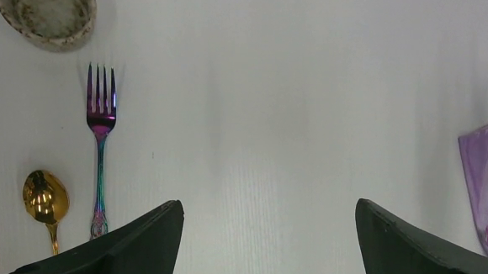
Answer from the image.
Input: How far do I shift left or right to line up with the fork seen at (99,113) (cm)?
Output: Left by 16.5cm.
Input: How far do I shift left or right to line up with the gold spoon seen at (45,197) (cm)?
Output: Left by 19.5cm.
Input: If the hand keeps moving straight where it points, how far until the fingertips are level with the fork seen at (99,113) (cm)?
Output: 16.1cm.
